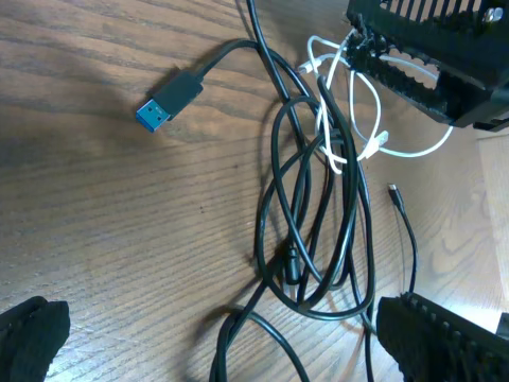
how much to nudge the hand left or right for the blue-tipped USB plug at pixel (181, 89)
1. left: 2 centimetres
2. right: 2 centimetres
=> 1
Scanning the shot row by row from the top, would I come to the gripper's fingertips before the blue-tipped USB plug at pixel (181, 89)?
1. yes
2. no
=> 2
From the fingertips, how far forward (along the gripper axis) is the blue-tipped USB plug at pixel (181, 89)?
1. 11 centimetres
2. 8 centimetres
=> 1
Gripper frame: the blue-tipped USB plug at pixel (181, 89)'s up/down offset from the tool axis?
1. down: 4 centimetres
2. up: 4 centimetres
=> 2
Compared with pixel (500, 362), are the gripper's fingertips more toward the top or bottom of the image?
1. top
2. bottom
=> 1
